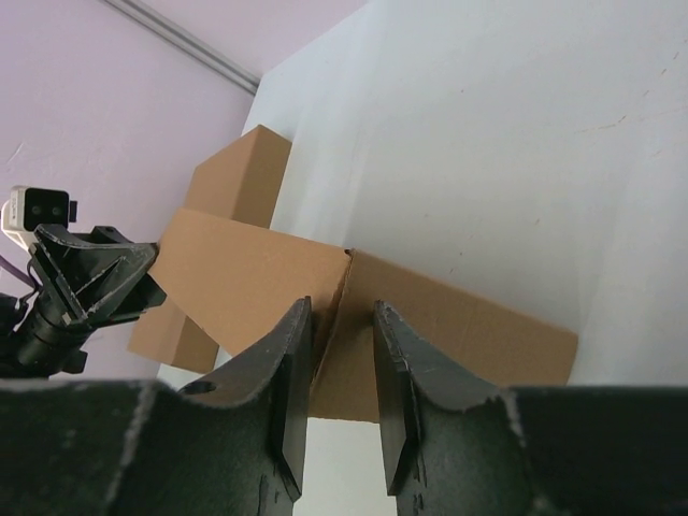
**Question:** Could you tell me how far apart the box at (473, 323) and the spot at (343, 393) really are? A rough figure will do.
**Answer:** ~7 cm

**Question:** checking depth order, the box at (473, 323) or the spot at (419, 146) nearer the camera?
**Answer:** the box at (473, 323)

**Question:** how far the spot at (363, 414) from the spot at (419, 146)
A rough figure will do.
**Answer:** ~32 cm

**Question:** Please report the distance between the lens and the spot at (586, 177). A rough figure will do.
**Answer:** ~28 cm

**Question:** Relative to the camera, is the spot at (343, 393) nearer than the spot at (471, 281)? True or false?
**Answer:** true

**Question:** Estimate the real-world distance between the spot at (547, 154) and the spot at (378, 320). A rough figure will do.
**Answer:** ~24 cm

